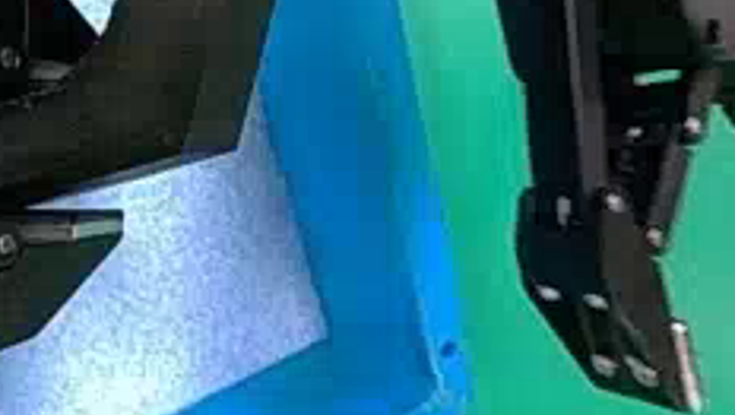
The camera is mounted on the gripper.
[request] Let me know the depth of pixel (175, 375).
[reply] about 32.1 centimeters
[request] If I'm looking through this camera, how far away is pixel (514, 378)?
[reply] about 45.2 centimeters
[request] Need the camera-distance difference: pixel (239, 185) minus pixel (679, 156).
[reply] about 18.0 centimeters
